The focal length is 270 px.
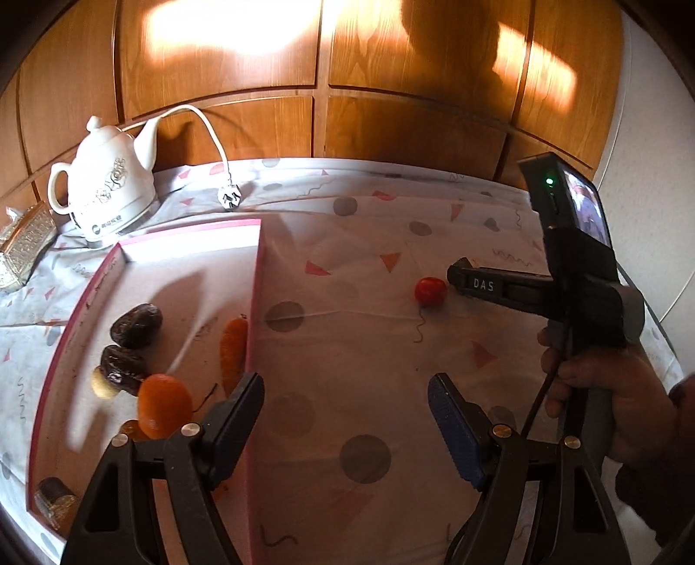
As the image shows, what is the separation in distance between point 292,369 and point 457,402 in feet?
0.386

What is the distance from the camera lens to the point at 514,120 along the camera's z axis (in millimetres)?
367

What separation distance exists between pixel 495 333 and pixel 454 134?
0.398m

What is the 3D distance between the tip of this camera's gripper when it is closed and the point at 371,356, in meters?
0.063

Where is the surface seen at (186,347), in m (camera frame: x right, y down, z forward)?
(-0.120, 0.034, 0.174)

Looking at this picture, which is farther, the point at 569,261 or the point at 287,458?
the point at 287,458

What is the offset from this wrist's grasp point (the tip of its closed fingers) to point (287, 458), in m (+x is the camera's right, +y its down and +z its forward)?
(-0.033, 0.055, 0.003)

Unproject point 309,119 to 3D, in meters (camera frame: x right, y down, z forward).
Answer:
(-0.061, -0.308, 0.370)

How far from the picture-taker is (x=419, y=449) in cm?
14.4

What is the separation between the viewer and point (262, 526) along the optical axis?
102 millimetres

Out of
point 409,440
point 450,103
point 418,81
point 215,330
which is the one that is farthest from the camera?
point 450,103

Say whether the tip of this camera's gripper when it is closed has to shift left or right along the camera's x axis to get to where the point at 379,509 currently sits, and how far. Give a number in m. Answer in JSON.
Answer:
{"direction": "right", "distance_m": 0.019}

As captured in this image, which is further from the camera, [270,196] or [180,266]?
[270,196]

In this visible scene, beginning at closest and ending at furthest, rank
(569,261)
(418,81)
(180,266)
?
1. (569,261)
2. (180,266)
3. (418,81)

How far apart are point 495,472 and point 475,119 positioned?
1.810 feet

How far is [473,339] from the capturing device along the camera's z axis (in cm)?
21.2

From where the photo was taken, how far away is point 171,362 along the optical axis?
164mm

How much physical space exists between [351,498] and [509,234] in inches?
16.27

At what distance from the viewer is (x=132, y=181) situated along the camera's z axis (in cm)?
25.6

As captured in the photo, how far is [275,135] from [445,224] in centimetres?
31.7

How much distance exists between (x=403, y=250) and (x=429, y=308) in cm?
8.8

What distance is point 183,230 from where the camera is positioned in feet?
0.776

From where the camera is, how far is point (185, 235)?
23.9 centimetres

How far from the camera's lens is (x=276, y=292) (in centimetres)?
22.3

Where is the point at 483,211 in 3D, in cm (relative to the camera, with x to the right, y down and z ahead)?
(21.3, -14.1, 35.5)

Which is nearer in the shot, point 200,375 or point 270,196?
point 200,375

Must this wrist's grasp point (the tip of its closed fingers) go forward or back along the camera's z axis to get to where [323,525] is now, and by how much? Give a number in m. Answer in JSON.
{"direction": "back", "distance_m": 0.023}
